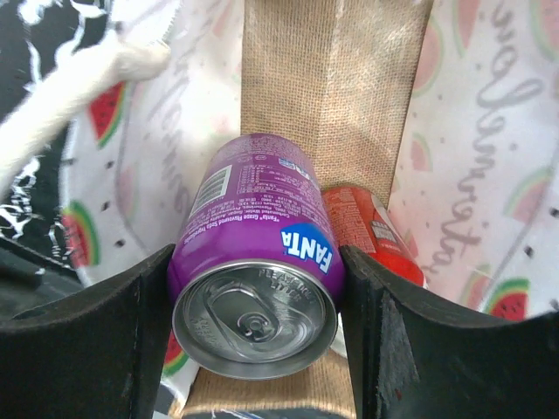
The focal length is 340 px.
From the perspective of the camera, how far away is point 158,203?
15.7 centimetres

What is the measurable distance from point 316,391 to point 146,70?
147mm

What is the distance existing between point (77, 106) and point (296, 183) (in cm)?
7.8

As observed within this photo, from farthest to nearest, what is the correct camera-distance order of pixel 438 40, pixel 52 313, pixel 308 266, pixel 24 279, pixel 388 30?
pixel 388 30 → pixel 438 40 → pixel 24 279 → pixel 308 266 → pixel 52 313

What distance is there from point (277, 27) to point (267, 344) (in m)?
0.192

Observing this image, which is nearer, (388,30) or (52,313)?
(52,313)

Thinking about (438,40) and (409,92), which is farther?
(409,92)

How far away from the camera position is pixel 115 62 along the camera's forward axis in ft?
0.296

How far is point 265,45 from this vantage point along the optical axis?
0.223 meters

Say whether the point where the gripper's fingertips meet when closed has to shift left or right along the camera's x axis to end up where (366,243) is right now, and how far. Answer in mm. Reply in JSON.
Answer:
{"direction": "right", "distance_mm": 53}

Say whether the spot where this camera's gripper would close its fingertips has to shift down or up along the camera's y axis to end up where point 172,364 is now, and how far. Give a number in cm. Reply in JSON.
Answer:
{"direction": "down", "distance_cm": 5.0}

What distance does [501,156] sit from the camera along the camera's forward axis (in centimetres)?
14.4

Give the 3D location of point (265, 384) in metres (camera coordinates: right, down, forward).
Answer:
(-0.006, 0.079, 0.156)

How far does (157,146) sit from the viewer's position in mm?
149

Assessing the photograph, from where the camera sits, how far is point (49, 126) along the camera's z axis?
82mm

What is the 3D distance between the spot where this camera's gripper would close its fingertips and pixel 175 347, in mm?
58

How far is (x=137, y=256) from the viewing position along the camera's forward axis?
147 millimetres

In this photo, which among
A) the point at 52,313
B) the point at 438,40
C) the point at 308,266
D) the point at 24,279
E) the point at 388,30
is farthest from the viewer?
the point at 388,30

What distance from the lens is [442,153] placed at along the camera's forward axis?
0.612 feet

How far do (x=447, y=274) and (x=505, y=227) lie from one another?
1.86 inches

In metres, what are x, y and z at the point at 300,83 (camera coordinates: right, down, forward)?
(0.014, -0.087, 0.232)

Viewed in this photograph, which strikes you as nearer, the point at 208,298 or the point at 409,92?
the point at 208,298

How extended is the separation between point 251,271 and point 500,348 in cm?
6.8

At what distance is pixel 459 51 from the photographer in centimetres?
16.7

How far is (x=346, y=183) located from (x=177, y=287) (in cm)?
17.6

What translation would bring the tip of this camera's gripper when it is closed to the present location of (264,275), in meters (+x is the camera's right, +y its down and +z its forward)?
(0.003, 0.002, -0.046)

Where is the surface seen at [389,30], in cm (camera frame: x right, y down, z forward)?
(6.9, -11.4, 21.4)
